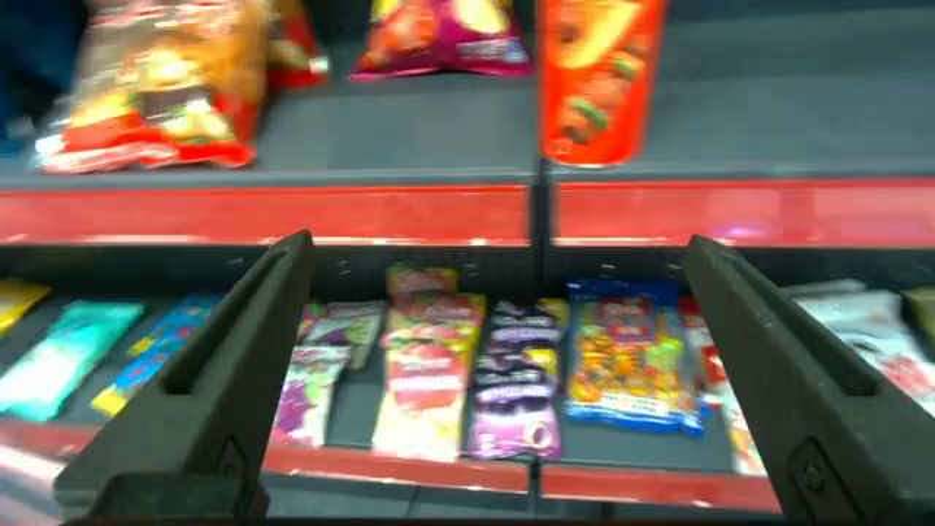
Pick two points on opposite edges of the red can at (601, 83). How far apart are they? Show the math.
Physical size ≈ 6.3 cm
Edges: (542, 83), (652, 83)
Apparent size = 652 - 542 = 110 px
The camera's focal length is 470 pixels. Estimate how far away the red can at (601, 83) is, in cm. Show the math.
Depth = focal length * physical size / apparent size = 470 * 6.3 / 110 = 26.9 cm
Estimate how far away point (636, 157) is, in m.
0.290
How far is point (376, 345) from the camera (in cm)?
72.7
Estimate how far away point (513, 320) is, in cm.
71.9
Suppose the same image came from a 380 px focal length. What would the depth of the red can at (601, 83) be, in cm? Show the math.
Depth = focal length * physical size / apparent size = 380 * 6.3 / 110 = 21.8 cm
